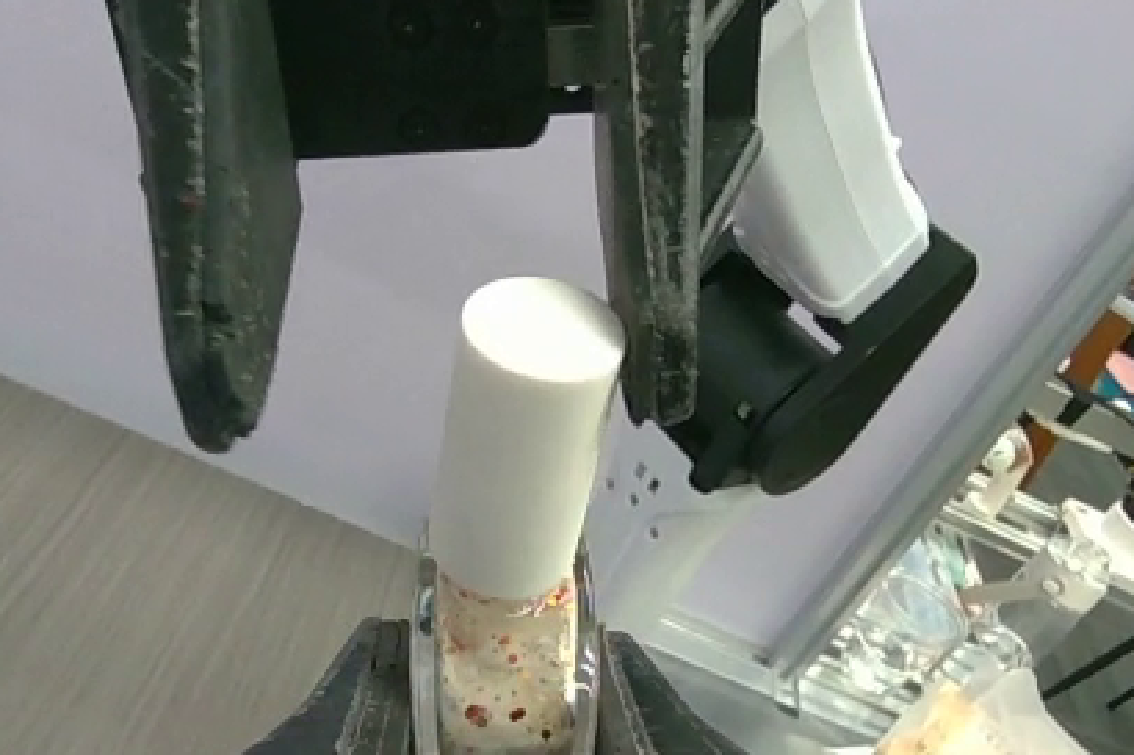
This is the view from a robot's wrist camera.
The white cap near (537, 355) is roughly 15 mm across.
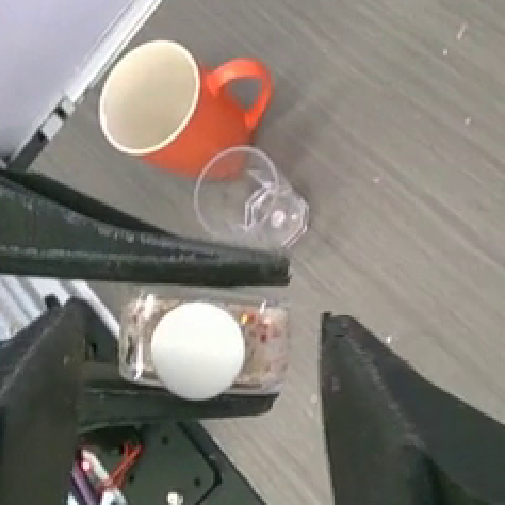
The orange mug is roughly 76 mm across.
